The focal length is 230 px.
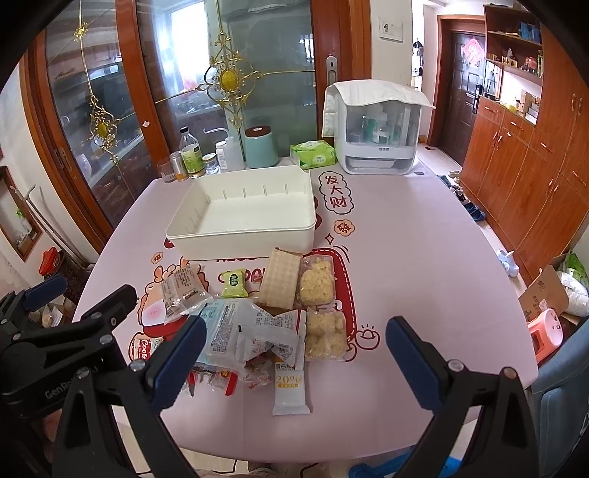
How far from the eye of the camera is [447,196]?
1.914 ft

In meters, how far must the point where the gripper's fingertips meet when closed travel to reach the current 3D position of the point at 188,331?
0.063

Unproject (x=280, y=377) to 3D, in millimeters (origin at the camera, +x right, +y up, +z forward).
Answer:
(-22, -182, 291)

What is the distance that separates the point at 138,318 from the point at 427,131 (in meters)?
3.661

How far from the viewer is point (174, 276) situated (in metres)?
0.398

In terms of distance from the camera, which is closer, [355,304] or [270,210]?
[355,304]

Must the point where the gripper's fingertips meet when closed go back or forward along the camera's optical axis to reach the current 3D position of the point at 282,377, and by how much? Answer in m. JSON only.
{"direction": "forward", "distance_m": 0.162}

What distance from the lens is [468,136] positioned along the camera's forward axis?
1.924 meters

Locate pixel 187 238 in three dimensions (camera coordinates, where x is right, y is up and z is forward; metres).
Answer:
(-0.215, 0.030, 0.411)

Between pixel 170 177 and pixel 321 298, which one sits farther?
pixel 170 177

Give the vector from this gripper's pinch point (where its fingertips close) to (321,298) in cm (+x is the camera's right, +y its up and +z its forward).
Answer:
(4.2, -4.0, 24.0)

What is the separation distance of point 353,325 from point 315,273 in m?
0.114

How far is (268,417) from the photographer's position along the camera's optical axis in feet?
0.875

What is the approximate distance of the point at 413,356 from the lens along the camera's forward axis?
81 millimetres

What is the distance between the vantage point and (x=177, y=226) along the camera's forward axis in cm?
46.4

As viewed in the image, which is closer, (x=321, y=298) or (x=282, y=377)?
(x=282, y=377)

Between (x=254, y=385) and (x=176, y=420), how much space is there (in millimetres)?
158

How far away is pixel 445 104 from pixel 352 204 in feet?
10.322

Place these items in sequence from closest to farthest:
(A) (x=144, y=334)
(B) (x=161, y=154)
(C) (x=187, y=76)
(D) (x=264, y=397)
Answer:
(D) (x=264, y=397) < (A) (x=144, y=334) < (C) (x=187, y=76) < (B) (x=161, y=154)

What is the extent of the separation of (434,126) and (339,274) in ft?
10.754

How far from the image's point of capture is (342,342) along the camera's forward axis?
32.4 centimetres

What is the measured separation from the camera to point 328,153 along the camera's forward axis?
0.688 metres

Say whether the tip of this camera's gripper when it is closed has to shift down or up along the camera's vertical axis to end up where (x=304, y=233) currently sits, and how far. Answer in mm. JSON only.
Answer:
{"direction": "up", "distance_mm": 72}

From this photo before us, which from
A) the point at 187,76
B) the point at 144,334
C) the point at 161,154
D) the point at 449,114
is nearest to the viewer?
the point at 144,334

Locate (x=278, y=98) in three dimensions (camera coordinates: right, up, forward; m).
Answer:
(-0.060, 0.545, 0.657)

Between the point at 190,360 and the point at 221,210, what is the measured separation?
0.554 m

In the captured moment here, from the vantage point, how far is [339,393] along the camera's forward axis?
0.934 ft
